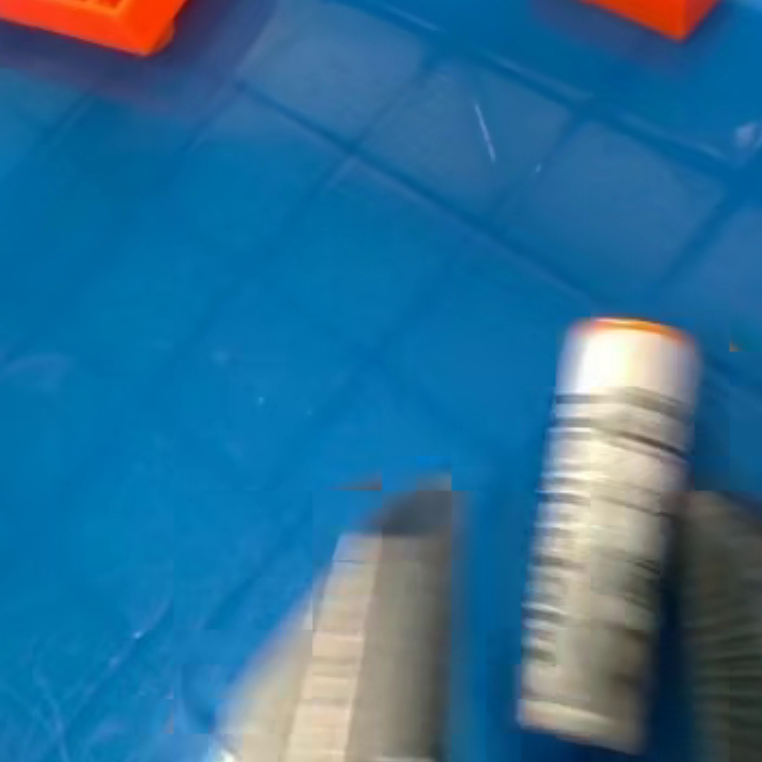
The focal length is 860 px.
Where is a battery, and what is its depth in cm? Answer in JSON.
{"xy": [613, 483], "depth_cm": 10.0}
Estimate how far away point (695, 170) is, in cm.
12.3
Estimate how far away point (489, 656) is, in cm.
10.9
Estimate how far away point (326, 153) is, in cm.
13.9
